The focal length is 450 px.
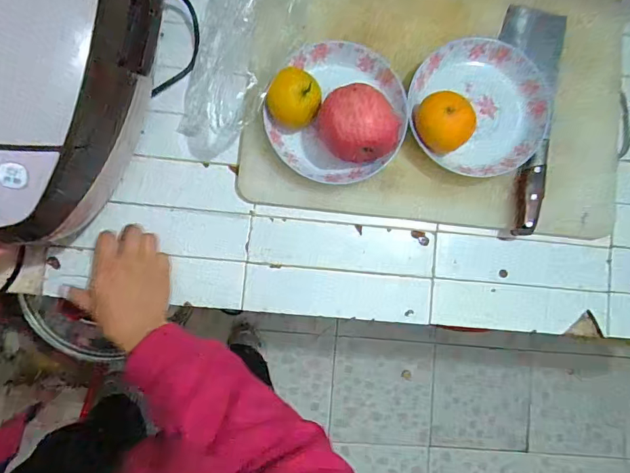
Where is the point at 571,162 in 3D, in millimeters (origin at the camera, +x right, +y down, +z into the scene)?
(338, -97, 590)

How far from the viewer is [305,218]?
56.7 cm

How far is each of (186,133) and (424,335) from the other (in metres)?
0.893

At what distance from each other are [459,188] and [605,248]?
202 millimetres

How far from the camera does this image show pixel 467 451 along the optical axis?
1.226 metres

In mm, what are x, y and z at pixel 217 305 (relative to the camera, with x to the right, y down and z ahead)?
(-119, 84, 550)

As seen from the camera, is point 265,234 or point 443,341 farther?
point 443,341

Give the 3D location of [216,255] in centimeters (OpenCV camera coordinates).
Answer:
(-12.3, 2.3, 55.8)

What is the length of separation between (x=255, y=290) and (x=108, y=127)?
25.1 centimetres

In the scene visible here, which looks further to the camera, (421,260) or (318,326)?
(318,326)

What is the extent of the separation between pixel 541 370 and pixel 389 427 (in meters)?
0.430

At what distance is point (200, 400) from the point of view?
1.324ft

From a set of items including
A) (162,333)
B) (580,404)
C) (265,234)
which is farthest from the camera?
(580,404)

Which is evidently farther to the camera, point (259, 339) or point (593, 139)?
point (259, 339)

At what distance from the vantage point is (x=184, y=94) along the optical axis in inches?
21.95

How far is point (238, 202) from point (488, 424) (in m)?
1.047

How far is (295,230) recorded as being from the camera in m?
0.567

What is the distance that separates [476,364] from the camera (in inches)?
48.80

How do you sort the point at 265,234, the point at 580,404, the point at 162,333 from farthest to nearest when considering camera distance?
the point at 580,404
the point at 265,234
the point at 162,333

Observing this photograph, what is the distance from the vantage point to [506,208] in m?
0.564

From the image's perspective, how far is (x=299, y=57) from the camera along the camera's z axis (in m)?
0.538

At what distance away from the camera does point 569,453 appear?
121.0cm

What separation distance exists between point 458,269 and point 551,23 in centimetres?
34.1
